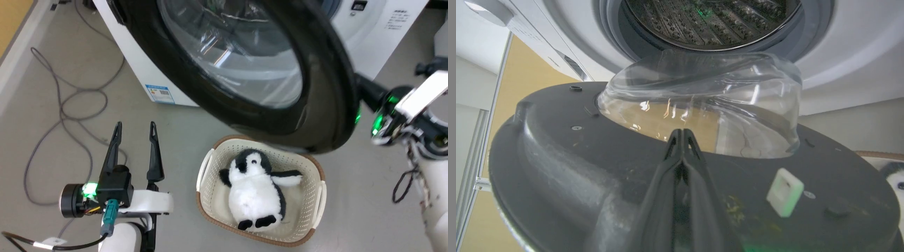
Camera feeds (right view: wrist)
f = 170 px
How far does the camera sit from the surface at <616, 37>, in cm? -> Approximately 30.0 cm.
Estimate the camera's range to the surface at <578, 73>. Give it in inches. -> Its depth is about 18.7 in.
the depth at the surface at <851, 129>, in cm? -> It's 45.2 cm away.
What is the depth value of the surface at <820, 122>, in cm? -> 54.5 cm.
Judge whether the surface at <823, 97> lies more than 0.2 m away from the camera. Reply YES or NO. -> YES
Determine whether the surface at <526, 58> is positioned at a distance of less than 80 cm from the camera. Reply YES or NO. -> NO
